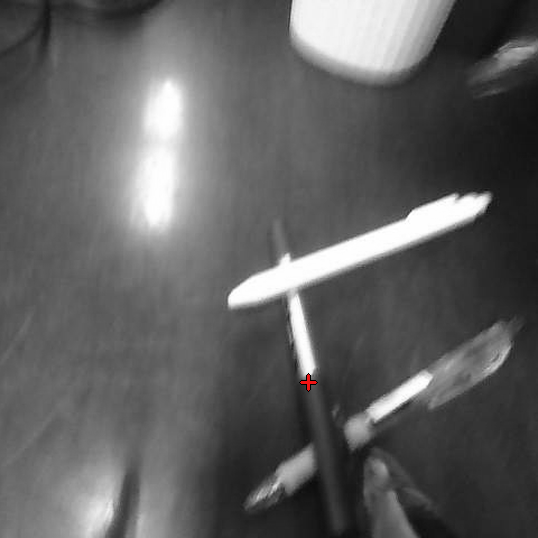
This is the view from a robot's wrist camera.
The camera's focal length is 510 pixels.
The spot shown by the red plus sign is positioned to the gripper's right.
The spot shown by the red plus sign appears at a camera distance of 0.202 m.
